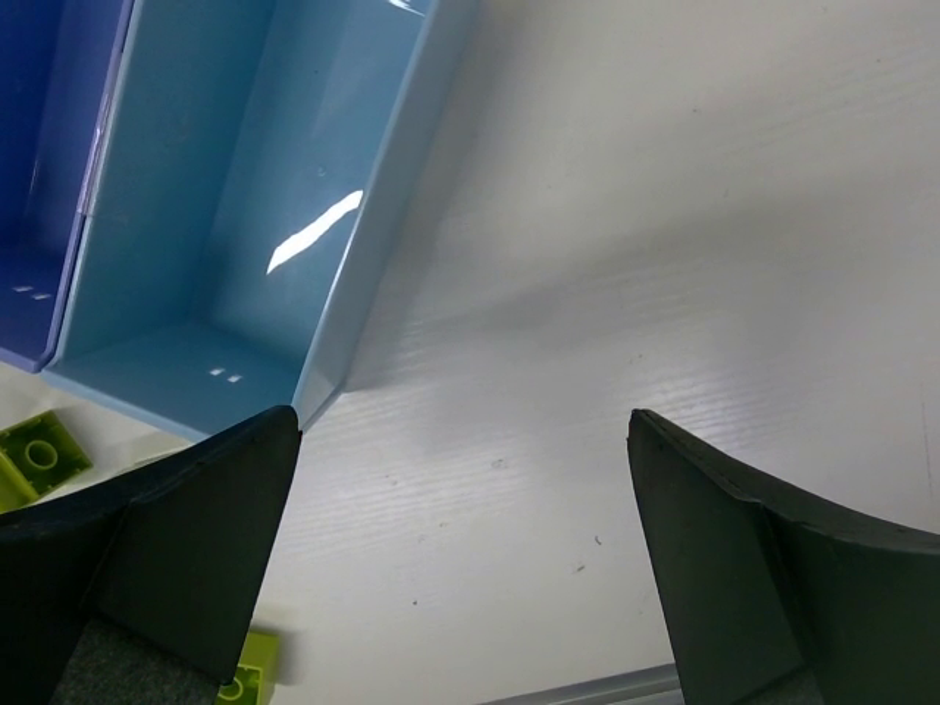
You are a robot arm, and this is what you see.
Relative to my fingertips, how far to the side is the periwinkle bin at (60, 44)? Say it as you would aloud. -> Left fifteen centimetres
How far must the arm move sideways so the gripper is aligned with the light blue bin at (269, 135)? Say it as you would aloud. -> Left eight centimetres
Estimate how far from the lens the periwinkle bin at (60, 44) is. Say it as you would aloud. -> Twenty-one centimetres
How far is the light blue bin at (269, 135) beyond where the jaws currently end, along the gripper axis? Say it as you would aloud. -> Twelve centimetres
